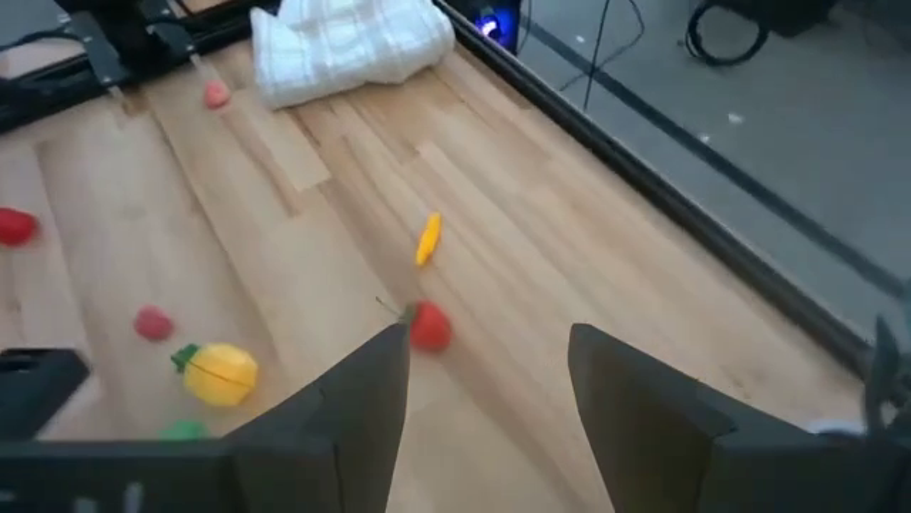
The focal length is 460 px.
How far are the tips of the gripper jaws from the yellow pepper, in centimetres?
31.9 cm
